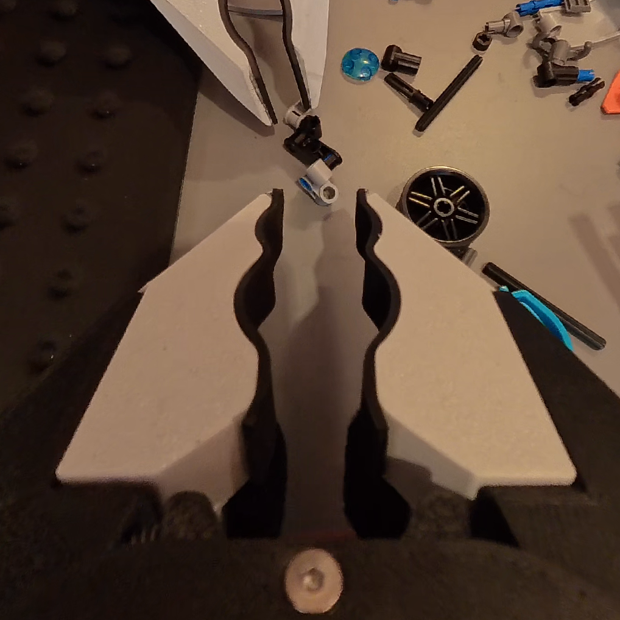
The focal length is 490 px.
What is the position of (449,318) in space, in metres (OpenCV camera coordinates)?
(0.025, 0.001, 0.088)

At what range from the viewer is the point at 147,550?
5.6 cm

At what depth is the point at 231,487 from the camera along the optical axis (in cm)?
7.9

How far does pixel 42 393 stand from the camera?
77mm

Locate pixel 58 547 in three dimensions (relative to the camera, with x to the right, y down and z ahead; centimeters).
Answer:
(-2.8, 2.6, 6.0)

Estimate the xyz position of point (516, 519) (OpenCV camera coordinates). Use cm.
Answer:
(2.5, 2.4, 6.2)

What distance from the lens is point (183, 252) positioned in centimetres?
17.6

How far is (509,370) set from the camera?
79 mm

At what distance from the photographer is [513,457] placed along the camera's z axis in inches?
2.68

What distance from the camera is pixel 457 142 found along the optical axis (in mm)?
191

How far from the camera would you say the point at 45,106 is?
165 millimetres

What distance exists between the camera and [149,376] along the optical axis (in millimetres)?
79
